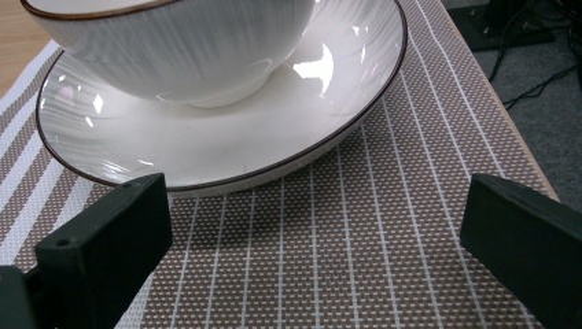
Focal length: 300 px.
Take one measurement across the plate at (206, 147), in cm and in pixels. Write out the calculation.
Real span ≈ 14.5 cm
Opposite edges: (45, 142), (397, 71)
Span in pixels = sqrt((397 - 45)^2 + (142 - 71)^2) = 359 px
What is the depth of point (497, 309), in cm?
9.3
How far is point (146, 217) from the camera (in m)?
0.07
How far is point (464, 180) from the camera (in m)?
0.12
